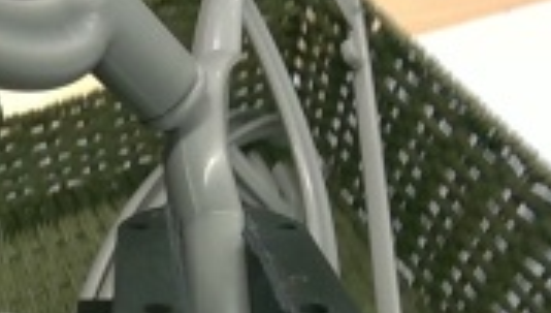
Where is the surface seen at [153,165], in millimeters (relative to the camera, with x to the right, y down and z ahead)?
(-72, 5, 388)

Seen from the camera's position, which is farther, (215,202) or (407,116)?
(407,116)

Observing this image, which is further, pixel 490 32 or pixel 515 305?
pixel 490 32

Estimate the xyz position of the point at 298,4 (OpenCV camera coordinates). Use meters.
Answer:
(0.010, -0.079, 0.369)

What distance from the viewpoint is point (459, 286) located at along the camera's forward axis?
319 mm

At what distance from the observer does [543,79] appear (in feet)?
1.639

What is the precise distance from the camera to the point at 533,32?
21.09 inches

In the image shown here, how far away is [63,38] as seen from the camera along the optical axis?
0.268 ft

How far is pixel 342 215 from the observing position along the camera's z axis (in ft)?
1.266

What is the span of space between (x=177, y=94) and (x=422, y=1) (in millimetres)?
504

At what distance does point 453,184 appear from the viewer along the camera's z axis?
0.305 metres

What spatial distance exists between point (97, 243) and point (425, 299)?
0.170 m

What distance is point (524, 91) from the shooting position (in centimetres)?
48.9

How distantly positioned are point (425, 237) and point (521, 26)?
268 millimetres

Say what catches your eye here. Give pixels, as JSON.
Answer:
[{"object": "grey hanger", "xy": [215, 249]}]

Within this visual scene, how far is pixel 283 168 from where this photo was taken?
15.61 inches

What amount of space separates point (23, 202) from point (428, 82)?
21.6 centimetres

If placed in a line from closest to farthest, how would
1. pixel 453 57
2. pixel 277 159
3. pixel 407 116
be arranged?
pixel 407 116, pixel 277 159, pixel 453 57
